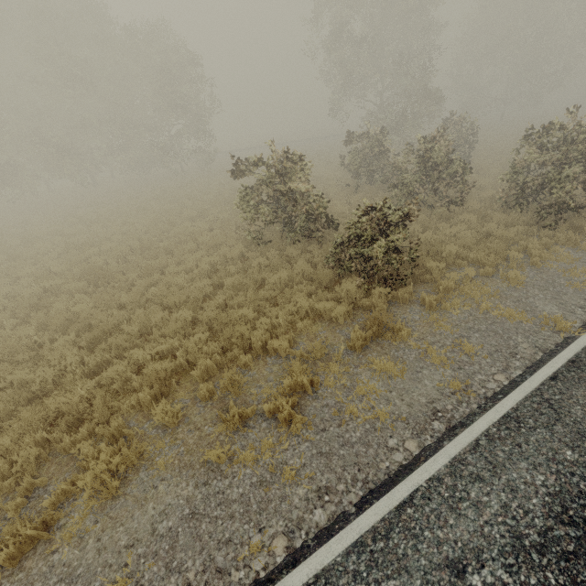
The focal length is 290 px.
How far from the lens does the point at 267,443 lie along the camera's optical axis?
488cm

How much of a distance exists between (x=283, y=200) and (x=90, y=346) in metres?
7.76

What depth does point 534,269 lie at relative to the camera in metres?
8.55

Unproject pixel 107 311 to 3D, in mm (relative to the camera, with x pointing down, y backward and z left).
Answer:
(584, -9117, 5769)

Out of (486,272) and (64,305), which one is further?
(64,305)

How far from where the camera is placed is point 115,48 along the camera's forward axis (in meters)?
23.5

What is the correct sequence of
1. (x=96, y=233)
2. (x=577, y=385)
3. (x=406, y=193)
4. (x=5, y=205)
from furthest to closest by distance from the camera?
(x=5, y=205) → (x=96, y=233) → (x=406, y=193) → (x=577, y=385)

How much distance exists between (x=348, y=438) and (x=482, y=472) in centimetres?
187

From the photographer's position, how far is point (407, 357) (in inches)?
243

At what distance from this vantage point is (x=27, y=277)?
1116cm

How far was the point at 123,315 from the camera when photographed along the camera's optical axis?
8.76 metres

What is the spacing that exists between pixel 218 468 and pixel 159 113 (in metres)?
32.8

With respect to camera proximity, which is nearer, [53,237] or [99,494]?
[99,494]

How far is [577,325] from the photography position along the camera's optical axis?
6387 millimetres

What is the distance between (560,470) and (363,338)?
3567 millimetres

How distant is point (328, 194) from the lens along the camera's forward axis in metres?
17.9

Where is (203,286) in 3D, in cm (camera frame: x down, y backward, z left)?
(-22, -959, 292)

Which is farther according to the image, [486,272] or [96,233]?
[96,233]

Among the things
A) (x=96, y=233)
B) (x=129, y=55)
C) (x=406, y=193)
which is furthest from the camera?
(x=129, y=55)

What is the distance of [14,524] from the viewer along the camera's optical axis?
12.9 feet

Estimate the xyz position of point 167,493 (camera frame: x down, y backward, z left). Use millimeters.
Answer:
(2993, -4383, 1883)

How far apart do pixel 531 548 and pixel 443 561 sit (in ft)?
3.24

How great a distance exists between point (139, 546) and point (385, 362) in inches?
188
